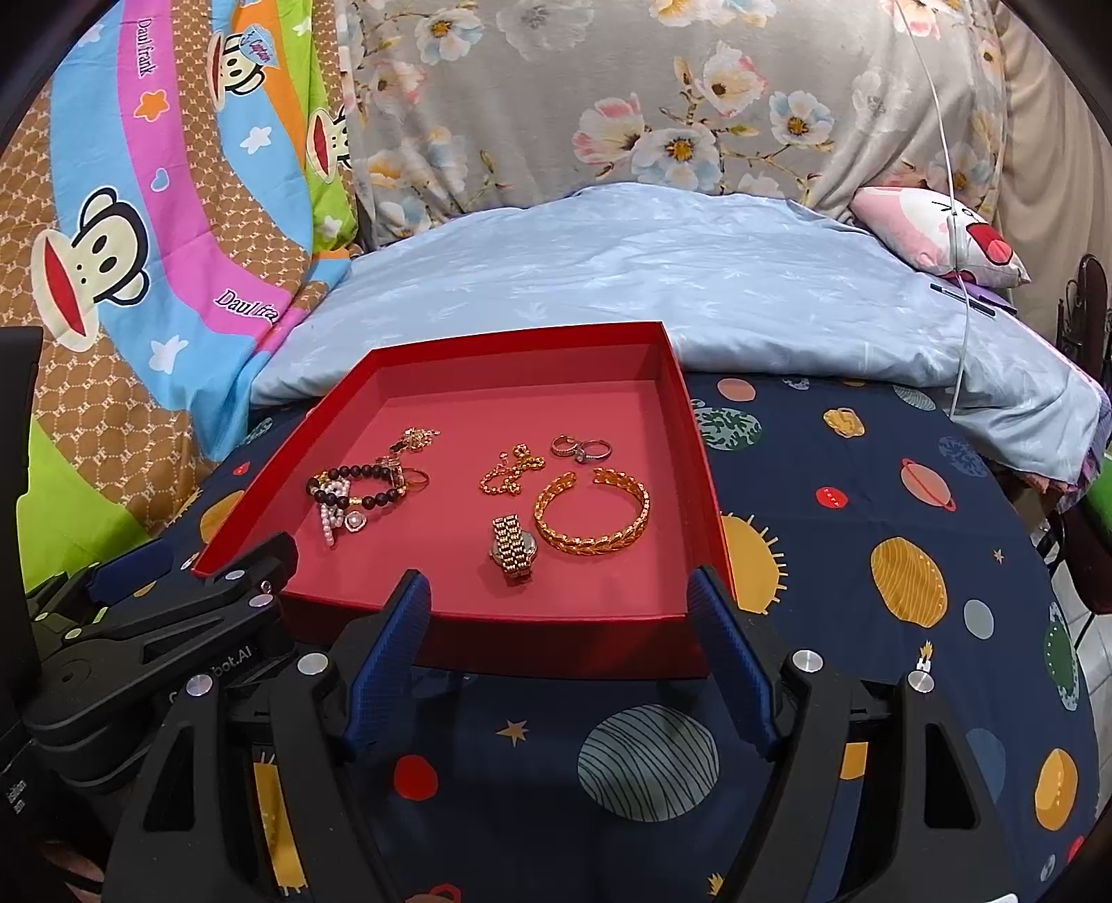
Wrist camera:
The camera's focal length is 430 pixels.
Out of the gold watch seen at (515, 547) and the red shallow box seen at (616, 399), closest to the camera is the gold watch.
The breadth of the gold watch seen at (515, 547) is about 2.0 cm.
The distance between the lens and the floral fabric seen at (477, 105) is 73.9 cm.
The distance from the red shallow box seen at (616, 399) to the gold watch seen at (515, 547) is 15.9 cm.
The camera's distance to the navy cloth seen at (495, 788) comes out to 12.2 cm.
